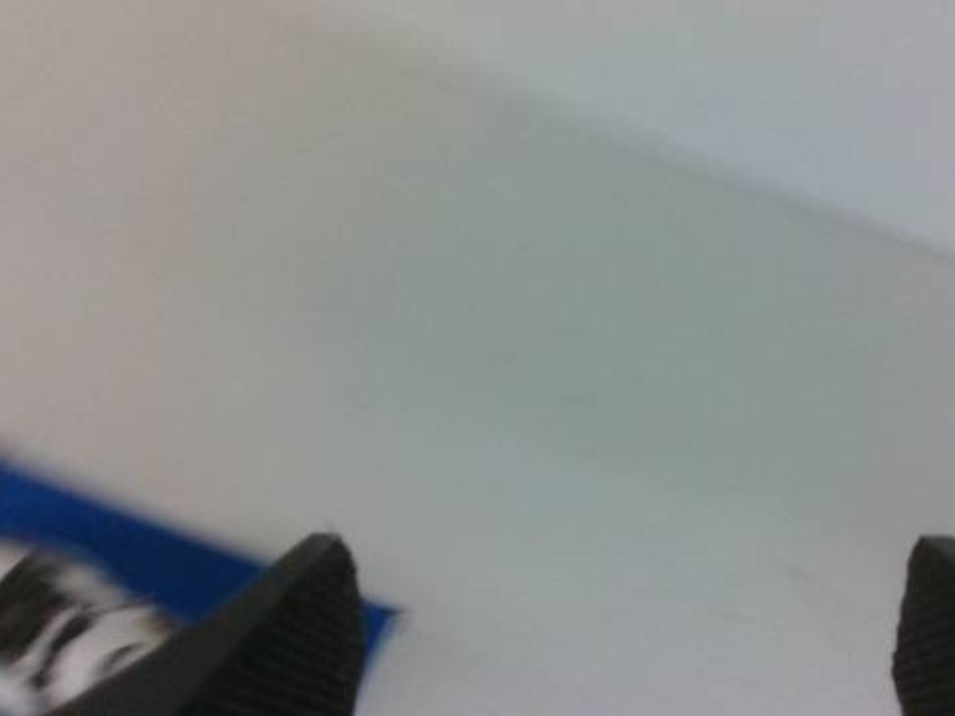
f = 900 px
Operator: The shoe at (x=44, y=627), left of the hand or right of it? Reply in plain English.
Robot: Should be left.
